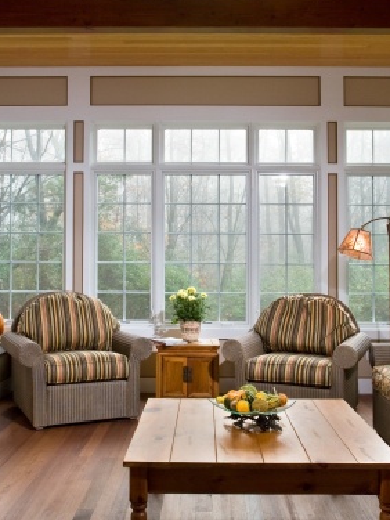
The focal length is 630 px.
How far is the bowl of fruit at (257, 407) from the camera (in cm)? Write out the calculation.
Opposite edges: (211, 400), (279, 418)
True span ≈ 33.2 cm
Span in pixels = √((279 - 211)² + (418 - 400)²) = 70 px
Distance from the camera = focal length · true span / span in pixels = 630 · 33.2 / 70 = 298.8 cm
